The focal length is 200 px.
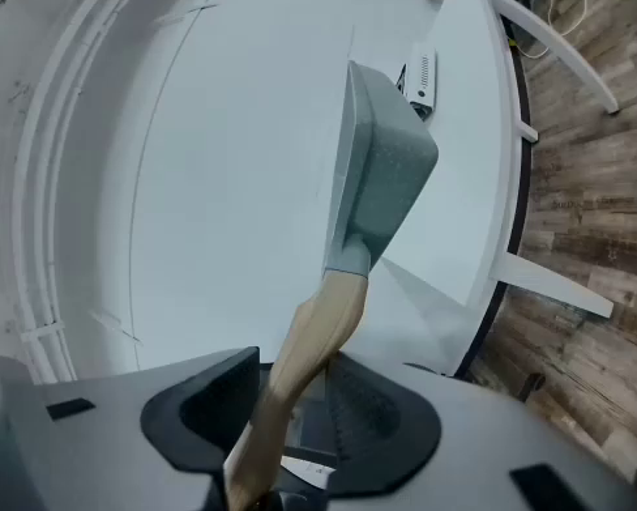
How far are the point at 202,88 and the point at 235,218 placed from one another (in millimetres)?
351

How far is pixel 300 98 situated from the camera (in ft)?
1.122

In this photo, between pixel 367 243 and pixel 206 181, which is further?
pixel 206 181

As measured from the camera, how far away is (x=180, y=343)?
33.2cm

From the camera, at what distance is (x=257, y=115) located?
1.109ft

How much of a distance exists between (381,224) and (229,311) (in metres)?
0.339

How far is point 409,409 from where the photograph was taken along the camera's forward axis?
0.052m

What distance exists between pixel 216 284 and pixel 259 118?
34.2cm

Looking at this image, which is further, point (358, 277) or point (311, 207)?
point (311, 207)

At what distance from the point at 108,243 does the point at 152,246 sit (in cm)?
14.5

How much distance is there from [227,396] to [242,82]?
54.0cm

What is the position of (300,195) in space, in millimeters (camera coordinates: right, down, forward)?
(-30, -107, 342)

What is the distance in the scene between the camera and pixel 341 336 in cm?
9.1

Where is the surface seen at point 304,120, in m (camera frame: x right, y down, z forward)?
(-0.021, -0.263, 0.342)

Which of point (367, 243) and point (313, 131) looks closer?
point (367, 243)

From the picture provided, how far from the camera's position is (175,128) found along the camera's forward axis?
1.079ft

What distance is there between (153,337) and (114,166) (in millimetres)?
439

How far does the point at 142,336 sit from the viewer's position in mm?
324

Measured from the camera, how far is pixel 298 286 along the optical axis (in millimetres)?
342

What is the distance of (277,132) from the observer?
34.0 cm

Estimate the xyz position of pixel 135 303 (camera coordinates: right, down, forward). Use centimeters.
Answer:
(-40.5, 11.2, 32.3)
